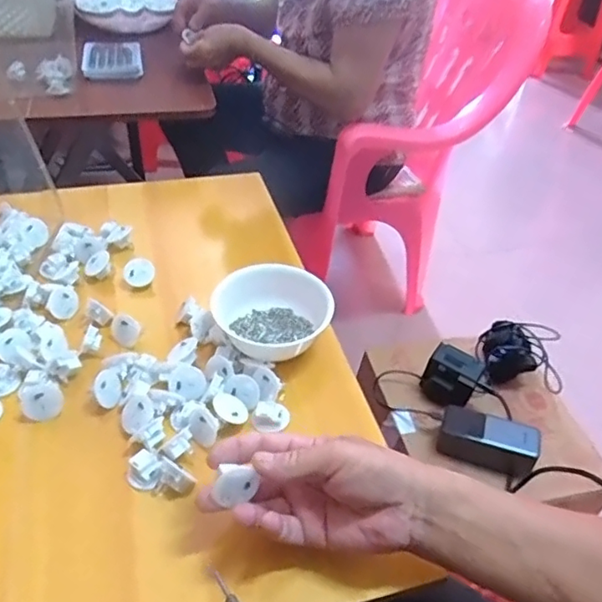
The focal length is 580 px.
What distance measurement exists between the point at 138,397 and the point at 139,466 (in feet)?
0.21

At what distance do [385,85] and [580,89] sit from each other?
197.0 centimetres

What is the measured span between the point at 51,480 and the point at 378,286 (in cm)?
104.1

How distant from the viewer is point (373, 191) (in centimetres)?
114.6

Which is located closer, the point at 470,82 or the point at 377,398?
the point at 377,398

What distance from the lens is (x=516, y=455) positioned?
772mm

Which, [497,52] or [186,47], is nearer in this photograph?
[186,47]

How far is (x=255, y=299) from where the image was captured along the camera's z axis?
601 millimetres

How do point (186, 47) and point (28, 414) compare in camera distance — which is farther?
point (186, 47)

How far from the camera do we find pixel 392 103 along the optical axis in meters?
1.04

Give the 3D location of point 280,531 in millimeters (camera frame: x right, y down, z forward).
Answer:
(-14, 153, 382)

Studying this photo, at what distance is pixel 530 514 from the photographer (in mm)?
383

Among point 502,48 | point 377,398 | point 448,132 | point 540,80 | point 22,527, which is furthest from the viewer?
point 540,80

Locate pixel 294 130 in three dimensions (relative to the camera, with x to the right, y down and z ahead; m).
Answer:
(-0.012, -0.320, 1.081)

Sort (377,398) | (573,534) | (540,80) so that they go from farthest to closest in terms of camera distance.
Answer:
(540,80) > (377,398) > (573,534)

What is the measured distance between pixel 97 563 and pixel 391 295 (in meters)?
1.09

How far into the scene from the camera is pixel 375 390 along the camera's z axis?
89.2 centimetres

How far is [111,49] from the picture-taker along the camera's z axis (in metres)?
1.02

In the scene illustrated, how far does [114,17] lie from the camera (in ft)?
3.53

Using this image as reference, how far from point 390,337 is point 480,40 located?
0.66 meters

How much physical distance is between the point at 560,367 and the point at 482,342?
0.76 m

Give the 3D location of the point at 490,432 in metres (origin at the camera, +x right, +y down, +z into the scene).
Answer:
(0.255, 0.177, 0.775)

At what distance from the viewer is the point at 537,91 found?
257.6cm
